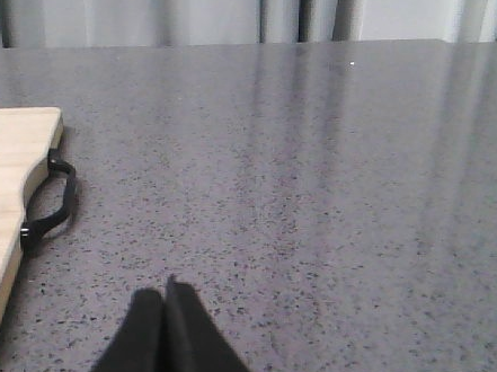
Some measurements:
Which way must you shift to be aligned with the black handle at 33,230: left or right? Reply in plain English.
The side of the gripper that the black handle at 33,230 is on is the left.

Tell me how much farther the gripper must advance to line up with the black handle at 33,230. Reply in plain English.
Along the gripper's pointing direction, the black handle at 33,230 lies ahead of the fingertips by 15.9 centimetres.

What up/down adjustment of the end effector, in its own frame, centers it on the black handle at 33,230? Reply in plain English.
The gripper's vertical error to the black handle at 33,230, expressed in its own frame, is 5.5 centimetres down.

